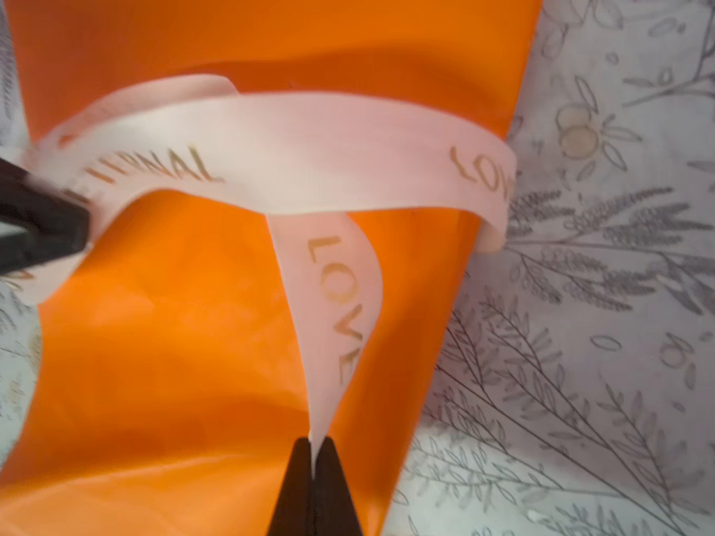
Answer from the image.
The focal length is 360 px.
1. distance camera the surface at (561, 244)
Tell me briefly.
Looks like 129 millimeters.
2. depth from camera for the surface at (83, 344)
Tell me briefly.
Estimated at 136 millimeters.
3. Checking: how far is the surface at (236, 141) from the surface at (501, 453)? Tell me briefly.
129 millimeters or so.
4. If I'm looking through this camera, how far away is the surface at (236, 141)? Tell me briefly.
It's roughly 78 millimeters from the lens.
